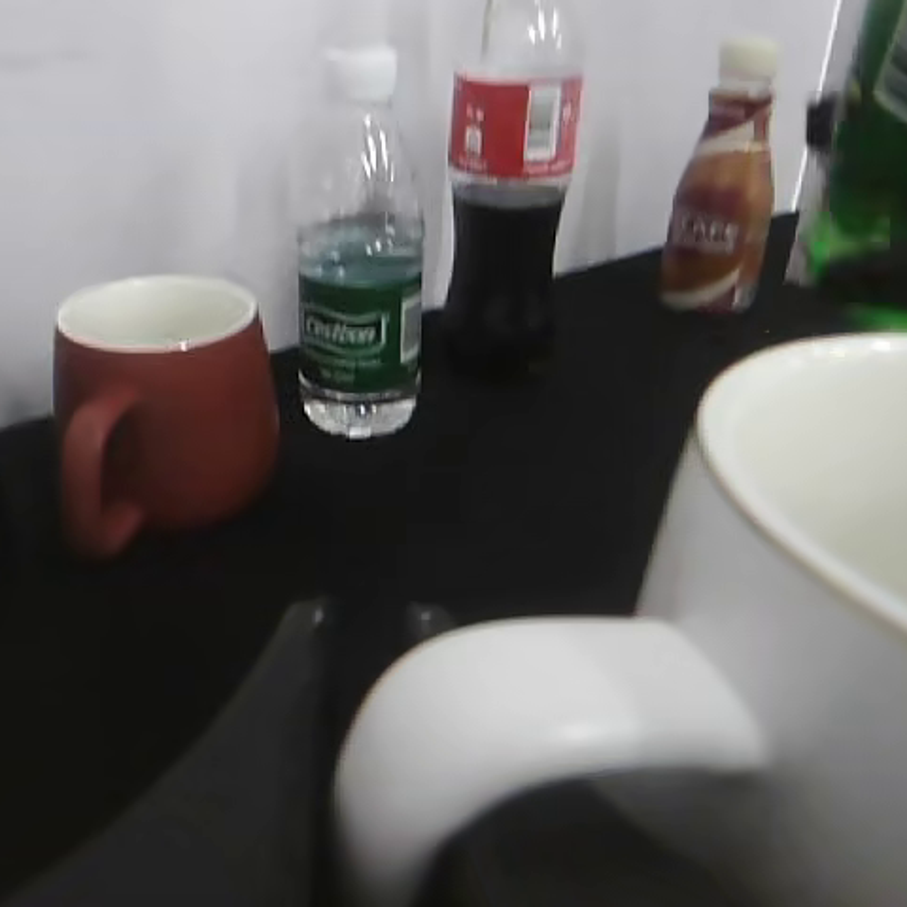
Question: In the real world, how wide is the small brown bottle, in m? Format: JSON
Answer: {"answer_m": 0.047}

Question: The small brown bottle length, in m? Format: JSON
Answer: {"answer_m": 0.145}

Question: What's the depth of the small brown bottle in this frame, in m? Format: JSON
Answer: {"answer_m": 0.511}

